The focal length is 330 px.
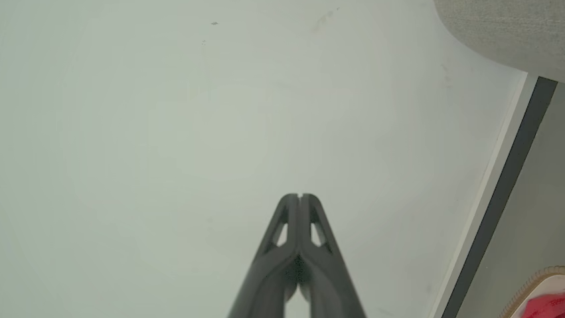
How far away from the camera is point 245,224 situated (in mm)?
646

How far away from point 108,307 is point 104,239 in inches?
7.63

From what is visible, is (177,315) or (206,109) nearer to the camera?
(206,109)

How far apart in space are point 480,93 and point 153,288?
0.769m

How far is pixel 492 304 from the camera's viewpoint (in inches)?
25.22

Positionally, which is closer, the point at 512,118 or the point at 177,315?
the point at 512,118

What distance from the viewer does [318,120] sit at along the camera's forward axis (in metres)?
0.566

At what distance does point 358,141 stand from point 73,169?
519 mm

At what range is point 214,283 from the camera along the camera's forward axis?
70.5cm

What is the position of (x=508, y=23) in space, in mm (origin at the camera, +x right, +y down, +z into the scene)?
(177, -107, 244)

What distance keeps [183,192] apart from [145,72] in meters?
0.221

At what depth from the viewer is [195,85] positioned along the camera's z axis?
54.6 cm

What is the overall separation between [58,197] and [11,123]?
0.491 feet

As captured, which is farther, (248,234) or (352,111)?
(248,234)

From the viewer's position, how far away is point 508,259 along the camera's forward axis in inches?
24.11

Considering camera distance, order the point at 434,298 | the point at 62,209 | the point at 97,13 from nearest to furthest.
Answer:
the point at 97,13 < the point at 62,209 < the point at 434,298

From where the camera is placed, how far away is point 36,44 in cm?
51.9

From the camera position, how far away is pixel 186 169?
23.68 inches

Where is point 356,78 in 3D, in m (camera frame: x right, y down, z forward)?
(0.122, -0.135, 0.538)

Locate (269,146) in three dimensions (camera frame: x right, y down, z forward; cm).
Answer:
(-2.5, -2.3, 58.4)

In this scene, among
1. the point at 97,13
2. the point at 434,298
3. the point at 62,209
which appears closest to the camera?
the point at 97,13

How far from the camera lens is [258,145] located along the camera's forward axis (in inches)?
23.00

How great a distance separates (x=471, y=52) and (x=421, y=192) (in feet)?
0.861
